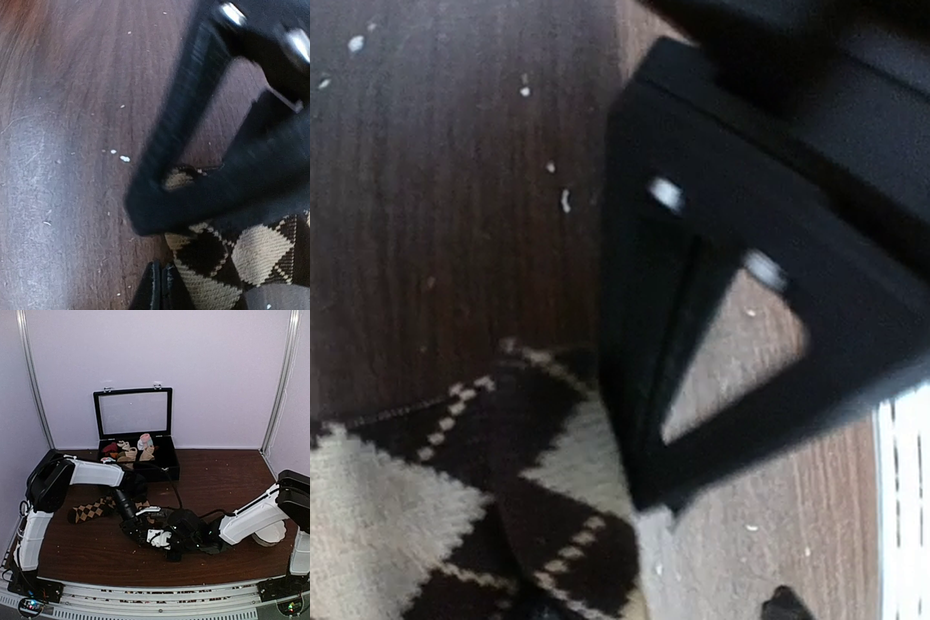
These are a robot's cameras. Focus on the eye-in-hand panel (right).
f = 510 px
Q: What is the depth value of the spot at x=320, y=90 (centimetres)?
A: 8.6 centimetres
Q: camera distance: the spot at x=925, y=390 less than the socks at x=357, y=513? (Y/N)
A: N
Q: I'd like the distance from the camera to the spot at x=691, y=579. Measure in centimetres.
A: 12.2 centimetres
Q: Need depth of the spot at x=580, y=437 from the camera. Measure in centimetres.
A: 9.2 centimetres
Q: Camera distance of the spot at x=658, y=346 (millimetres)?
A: 96 millimetres
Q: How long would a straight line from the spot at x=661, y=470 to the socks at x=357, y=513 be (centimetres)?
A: 5.6 centimetres
